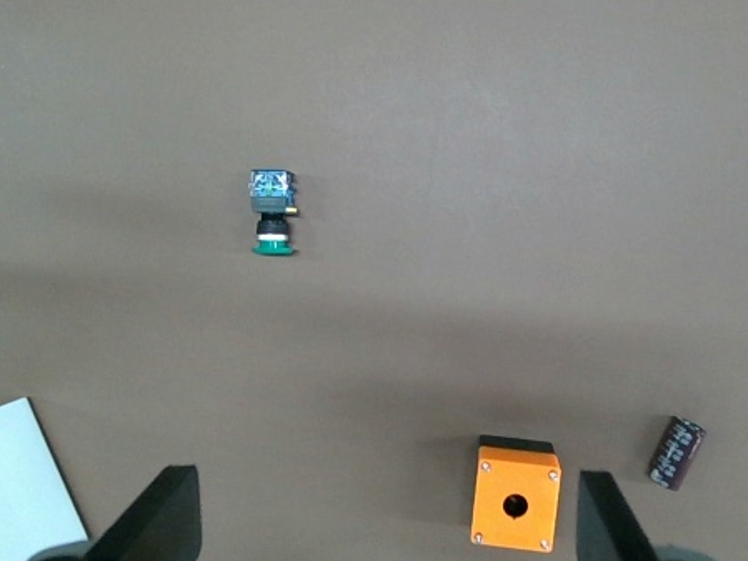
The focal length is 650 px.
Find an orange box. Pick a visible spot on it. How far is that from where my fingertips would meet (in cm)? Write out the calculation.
Where the fingertips would meet: pixel (394, 486), depth ~ 16.4 cm
Orange box: pixel (520, 473), depth ~ 56.3 cm
Ahead = object depth - fingertip depth = 56.3 - 16.4 = 39.9 cm
Right of the fingertips ~ 8.4 cm
Down from the fingertips ~ 13.4 cm
Total distance = sqrt(ahead**2 + right**2 + down**2) = sqrt(39.9**2 + 8.4**2 + 13.4**2) = 42.9 cm
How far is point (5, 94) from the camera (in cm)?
62.6
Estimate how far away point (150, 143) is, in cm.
62.0
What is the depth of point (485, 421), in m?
0.620
